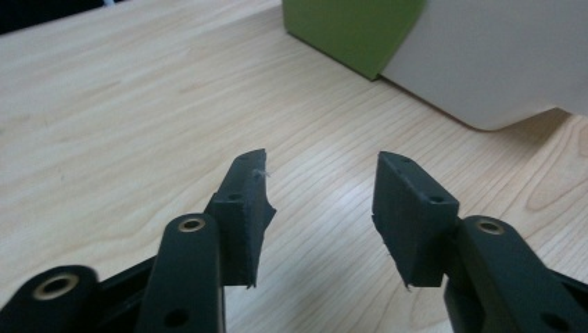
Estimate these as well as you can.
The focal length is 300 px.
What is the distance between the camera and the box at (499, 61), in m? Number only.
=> 0.155
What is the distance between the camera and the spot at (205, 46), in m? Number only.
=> 0.291
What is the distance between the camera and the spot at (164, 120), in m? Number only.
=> 0.222
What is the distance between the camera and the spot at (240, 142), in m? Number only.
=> 0.201
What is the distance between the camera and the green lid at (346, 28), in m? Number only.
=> 0.226
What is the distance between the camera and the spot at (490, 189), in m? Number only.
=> 0.164
